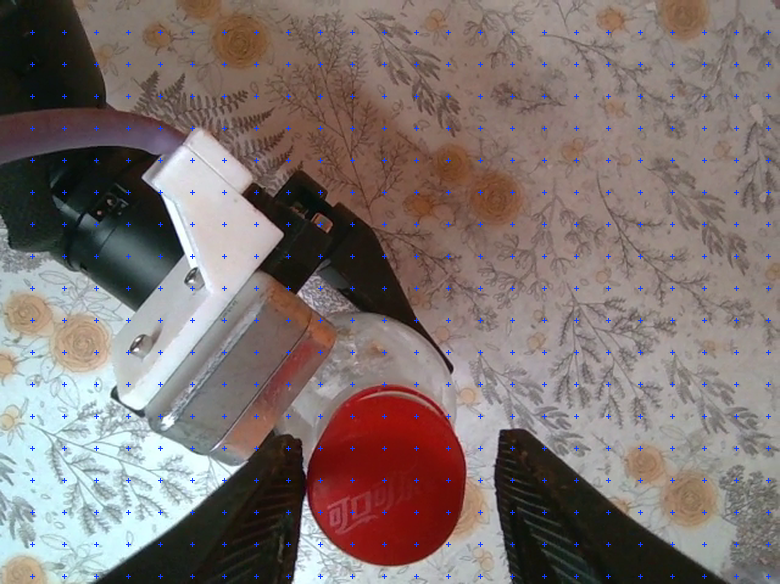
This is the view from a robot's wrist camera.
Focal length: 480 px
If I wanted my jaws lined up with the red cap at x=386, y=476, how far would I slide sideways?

left by 3 mm

